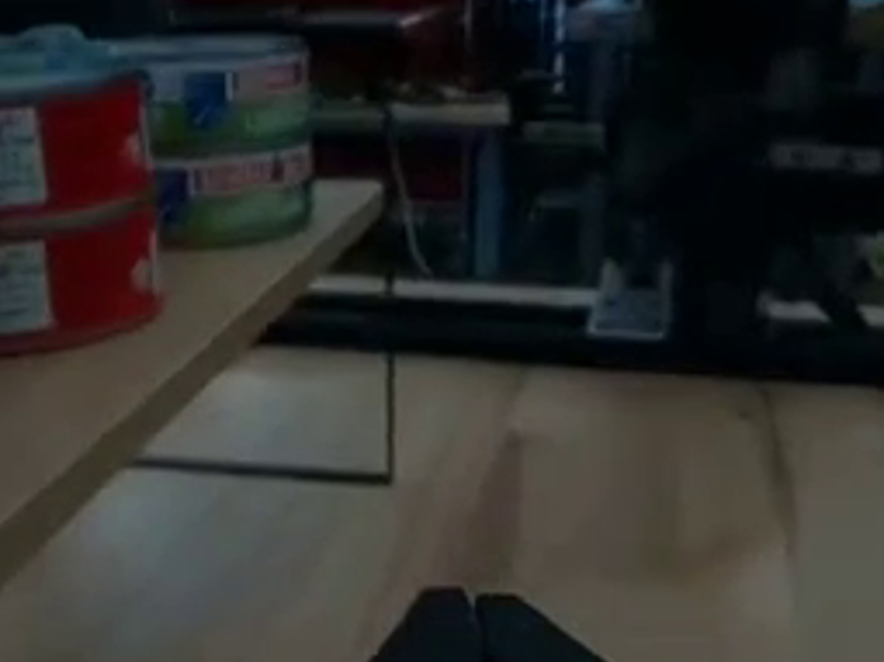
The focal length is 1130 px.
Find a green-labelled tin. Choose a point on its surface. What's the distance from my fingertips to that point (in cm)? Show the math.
Where the fingertips would meet: pixel (489, 654), depth ≈ 11.0 cm
Green-labelled tin: pixel (234, 199), depth ≈ 37.8 cm
Ahead = object depth - fingertip depth = 37.8 - 11.0 = 26.8 cm
Right of the fingertips ≈ -6.1 cm
Down from the fingertips ≈ -10.6 cm
Straight-line distance = sqrt(ahead^2 + right^2 + down^2) = sqrt(26.8^2 + (-6.1)^2 + (-10.6)^2) = 29.5 cm
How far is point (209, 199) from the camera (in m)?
0.376
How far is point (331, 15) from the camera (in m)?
3.342
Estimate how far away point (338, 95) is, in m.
2.964
